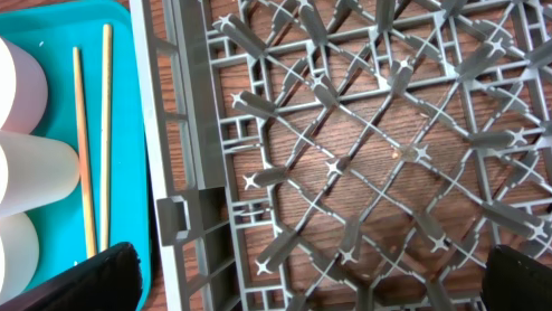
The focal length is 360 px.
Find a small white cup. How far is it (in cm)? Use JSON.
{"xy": [17, 169], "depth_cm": 27.1}
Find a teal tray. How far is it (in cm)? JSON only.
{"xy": [49, 29], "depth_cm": 36.6}
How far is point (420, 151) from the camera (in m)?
0.260
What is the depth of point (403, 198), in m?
0.293
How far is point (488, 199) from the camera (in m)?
0.272
